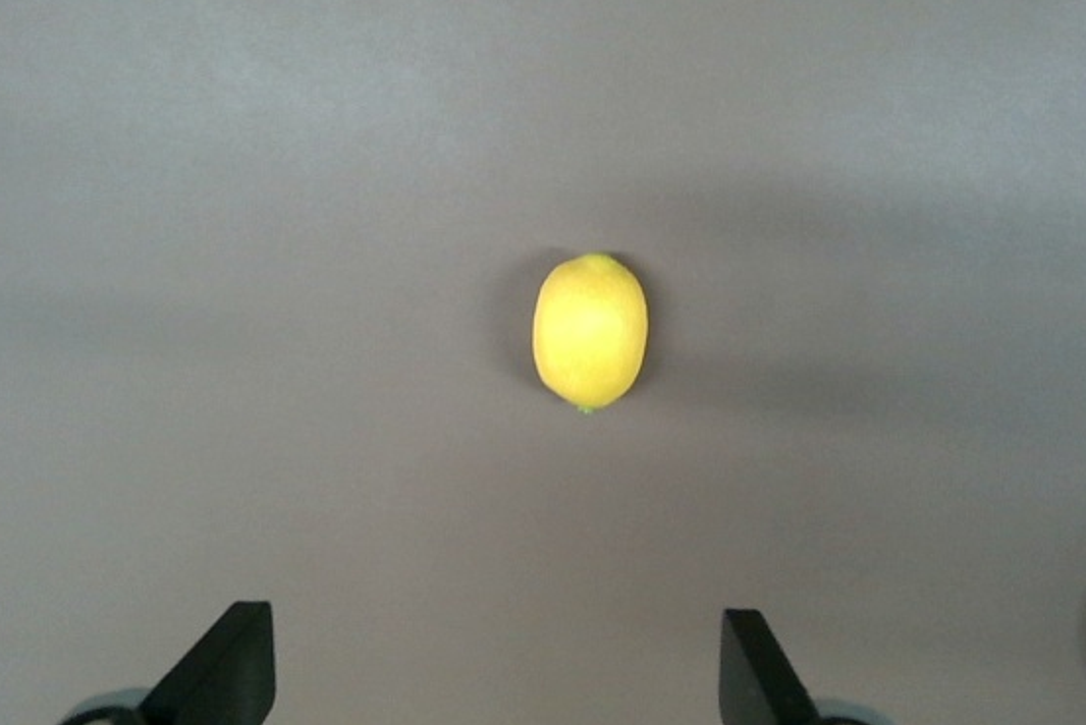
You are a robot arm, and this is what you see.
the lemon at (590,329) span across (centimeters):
6.1
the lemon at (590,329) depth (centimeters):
39.8
